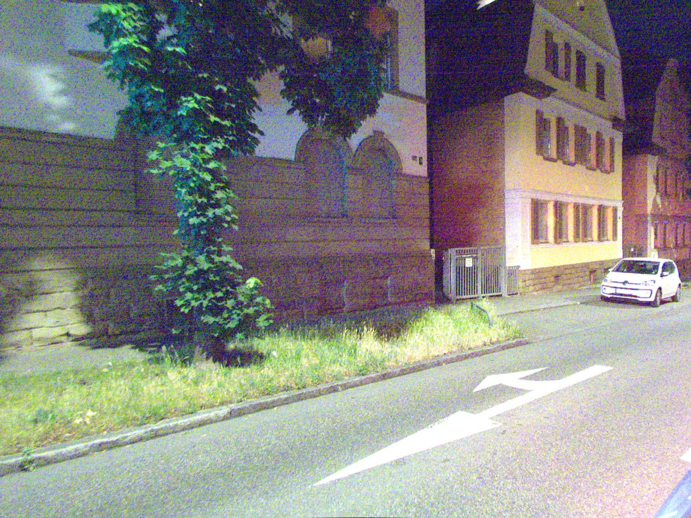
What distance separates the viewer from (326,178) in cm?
951

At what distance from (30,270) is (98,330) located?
3.97 feet

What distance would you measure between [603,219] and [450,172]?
7.48 metres

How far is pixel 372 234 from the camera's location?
33.3 feet

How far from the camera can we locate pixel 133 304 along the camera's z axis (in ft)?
22.9

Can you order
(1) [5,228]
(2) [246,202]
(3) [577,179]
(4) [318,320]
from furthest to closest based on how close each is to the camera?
(3) [577,179], (4) [318,320], (2) [246,202], (1) [5,228]

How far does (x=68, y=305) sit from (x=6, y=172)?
194 centimetres

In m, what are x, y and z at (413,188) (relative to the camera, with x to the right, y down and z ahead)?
(1.75, -1.75, 10.97)

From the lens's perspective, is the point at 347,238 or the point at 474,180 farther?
the point at 474,180

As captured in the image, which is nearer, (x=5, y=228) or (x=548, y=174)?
(x=5, y=228)

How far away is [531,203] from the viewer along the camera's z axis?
14655 millimetres

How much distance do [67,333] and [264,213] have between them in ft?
12.1

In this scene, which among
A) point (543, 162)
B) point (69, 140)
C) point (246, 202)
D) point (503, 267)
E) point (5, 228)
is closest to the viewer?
point (5, 228)

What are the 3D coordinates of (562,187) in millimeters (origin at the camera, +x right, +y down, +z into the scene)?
(8360, -2647, 16106)

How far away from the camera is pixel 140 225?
7.08m

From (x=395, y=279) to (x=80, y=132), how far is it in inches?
274

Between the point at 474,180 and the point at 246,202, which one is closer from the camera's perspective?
the point at 246,202

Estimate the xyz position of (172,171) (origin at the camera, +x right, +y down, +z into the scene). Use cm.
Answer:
(-185, -90, 468)

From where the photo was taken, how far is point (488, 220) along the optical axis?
15481 millimetres

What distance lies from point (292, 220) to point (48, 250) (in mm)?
4080

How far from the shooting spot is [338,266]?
31.0 ft

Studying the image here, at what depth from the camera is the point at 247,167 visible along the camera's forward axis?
8139 mm

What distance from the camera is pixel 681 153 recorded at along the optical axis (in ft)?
84.6
